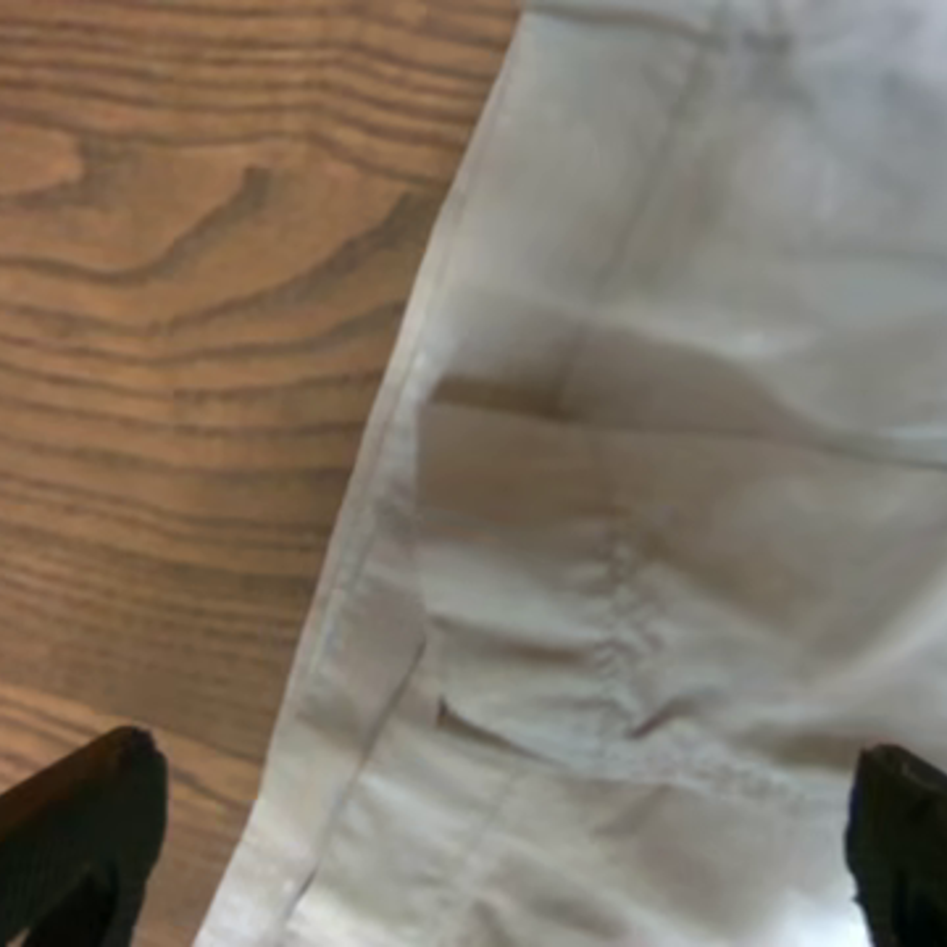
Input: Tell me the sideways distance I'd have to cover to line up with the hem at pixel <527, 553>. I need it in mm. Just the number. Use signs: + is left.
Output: -3
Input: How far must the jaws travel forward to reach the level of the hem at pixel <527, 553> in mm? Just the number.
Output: 67
